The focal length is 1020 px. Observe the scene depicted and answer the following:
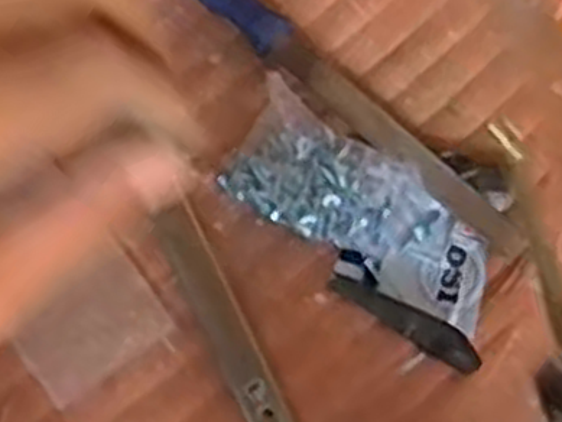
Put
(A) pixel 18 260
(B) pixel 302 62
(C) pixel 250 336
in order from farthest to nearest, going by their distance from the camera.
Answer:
(B) pixel 302 62, (C) pixel 250 336, (A) pixel 18 260

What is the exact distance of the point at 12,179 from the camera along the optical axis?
0.23 m

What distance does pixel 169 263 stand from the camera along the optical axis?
0.46 metres

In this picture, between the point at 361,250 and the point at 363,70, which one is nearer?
the point at 361,250

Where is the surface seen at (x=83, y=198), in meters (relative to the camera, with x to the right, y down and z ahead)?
(-0.049, -0.003, 0.251)

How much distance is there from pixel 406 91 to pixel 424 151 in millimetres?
38

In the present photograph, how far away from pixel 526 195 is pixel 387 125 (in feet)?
0.24

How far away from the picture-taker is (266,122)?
0.48 meters

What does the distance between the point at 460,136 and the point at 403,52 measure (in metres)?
0.05

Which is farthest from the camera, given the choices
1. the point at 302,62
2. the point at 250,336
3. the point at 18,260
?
the point at 302,62

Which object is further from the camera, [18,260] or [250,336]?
[250,336]

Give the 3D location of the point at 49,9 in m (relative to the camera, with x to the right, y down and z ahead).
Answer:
(-0.055, -0.048, 0.238)

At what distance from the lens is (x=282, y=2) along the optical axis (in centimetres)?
53.2

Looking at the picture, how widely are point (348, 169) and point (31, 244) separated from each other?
25.6 centimetres

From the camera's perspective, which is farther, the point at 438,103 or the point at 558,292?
the point at 438,103

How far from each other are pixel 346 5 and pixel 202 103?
9.2 centimetres

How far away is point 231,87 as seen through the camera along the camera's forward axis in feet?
1.70

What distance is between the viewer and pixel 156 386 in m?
0.43

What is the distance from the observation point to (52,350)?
1.452 feet

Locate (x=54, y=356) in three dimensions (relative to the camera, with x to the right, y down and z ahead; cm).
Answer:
(-10.0, 6.4, 44.1)

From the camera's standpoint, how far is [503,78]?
505mm

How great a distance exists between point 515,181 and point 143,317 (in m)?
0.18

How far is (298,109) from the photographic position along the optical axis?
48.7cm
